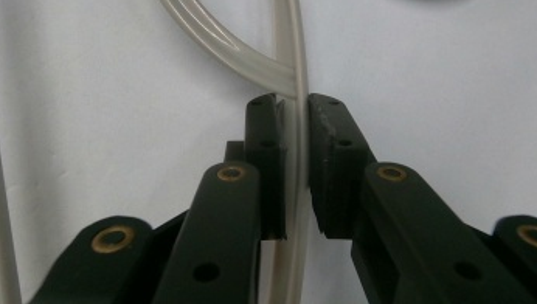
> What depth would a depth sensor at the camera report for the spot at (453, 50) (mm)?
140 mm
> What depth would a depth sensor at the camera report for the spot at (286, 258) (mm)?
103 mm
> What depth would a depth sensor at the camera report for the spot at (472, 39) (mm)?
142 mm
